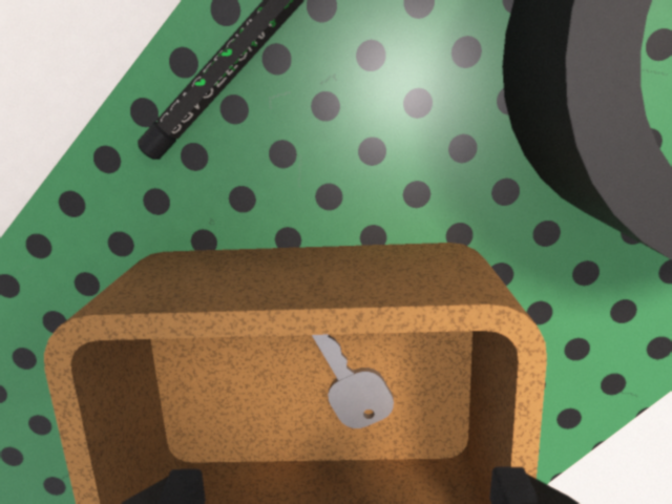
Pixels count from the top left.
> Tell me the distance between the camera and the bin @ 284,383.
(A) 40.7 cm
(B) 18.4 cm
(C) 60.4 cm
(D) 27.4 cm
B
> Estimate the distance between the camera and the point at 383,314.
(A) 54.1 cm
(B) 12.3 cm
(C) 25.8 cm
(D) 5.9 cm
B
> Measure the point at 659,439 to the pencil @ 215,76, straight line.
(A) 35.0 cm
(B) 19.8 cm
B
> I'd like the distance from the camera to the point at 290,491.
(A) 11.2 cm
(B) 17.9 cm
B
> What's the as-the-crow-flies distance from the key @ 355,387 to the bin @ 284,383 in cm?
2.5 cm
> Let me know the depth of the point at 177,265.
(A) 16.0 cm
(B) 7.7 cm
A
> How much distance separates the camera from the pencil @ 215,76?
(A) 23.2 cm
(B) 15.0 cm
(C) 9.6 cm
B
